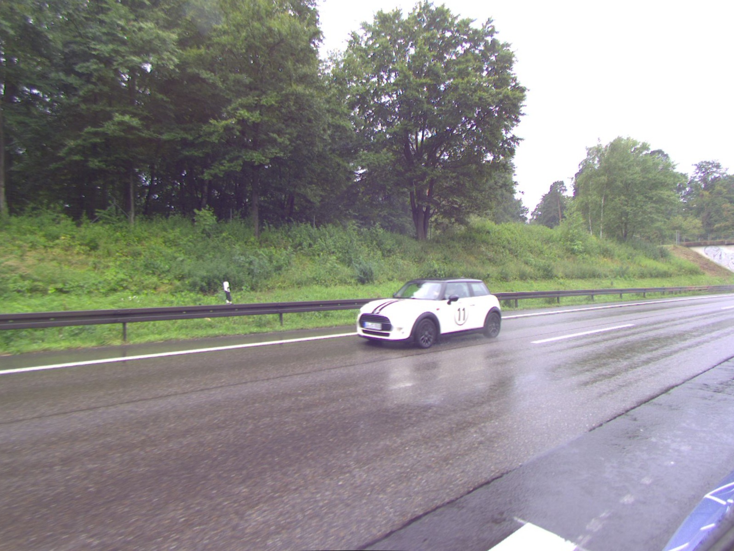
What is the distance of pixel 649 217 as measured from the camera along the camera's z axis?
4734 centimetres

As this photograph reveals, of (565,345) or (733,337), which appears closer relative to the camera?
(565,345)

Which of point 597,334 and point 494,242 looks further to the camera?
point 494,242

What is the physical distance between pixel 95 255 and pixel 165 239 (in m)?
2.60

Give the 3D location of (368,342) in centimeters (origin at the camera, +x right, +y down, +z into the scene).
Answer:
(2, 137, 977)

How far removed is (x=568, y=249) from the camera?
36687 millimetres

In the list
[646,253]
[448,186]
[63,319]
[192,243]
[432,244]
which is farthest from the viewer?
[646,253]

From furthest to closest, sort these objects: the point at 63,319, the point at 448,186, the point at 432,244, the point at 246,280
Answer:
the point at 448,186, the point at 432,244, the point at 246,280, the point at 63,319

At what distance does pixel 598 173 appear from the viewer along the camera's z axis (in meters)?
47.2

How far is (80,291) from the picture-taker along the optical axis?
11819 millimetres

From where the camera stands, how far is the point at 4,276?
36.4ft

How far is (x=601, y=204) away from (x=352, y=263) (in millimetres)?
35886

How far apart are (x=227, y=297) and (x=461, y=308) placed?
7466 mm

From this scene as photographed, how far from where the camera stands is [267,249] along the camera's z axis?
18.7 metres

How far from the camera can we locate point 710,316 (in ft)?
55.2

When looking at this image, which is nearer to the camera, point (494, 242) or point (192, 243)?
point (192, 243)

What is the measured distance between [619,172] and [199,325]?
47.6 metres

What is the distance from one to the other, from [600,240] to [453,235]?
56.3 ft

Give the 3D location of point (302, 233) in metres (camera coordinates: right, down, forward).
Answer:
(-2.99, -1.87, 20.72)

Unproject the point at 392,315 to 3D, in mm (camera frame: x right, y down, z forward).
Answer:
(540, 806, 9690)

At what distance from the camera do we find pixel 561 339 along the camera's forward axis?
10415mm

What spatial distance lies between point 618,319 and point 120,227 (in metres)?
18.0

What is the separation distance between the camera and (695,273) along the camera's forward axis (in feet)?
152
